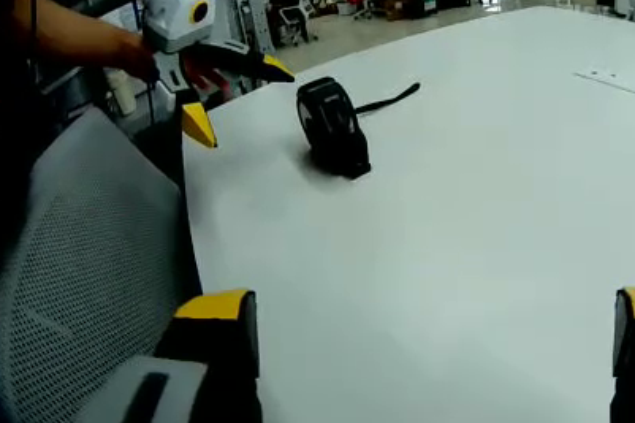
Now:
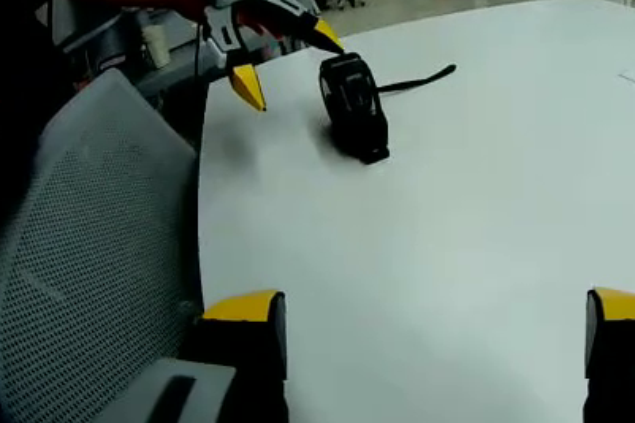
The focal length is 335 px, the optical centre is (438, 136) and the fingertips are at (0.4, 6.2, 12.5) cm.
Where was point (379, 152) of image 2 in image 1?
[362, 166]
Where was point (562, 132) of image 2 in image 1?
[530, 131]
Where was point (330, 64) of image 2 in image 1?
[306, 89]
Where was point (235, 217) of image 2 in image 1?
[230, 244]
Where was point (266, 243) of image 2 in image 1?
[265, 263]
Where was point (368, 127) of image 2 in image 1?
[348, 145]
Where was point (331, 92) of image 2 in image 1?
[311, 115]
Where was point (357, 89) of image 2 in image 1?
[335, 109]
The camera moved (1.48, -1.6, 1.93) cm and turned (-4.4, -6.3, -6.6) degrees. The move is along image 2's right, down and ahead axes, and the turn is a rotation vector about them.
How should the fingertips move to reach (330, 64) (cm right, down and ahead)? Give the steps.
Same point in image 1: (306, 89)
Lens distortion: too large to triangulate
Estimated depth: about 31.3 cm
Right of the camera: about -10.6 cm
Down from the camera: about -7.2 cm
Offset = (right, down, depth) - fingertips = (-10.6, -7.2, 31.3) - (0.4, 6.2, 12.5) = (-11.0, -13.4, 18.8) cm
Between the fingers? no
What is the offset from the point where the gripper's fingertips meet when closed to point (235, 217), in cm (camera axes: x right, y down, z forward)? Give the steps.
Same point in image 1: (230, 244)
Lens distortion: too large to triangulate
Estimated depth: about 25.6 cm
Right of the camera: about -18.3 cm
Down from the camera: about 7.3 cm
Offset = (right, down, depth) - fingertips = (-18.3, 7.3, 25.6) - (0.4, 6.2, 12.5) = (-18.7, 1.1, 13.1) cm
Between the fingers? no
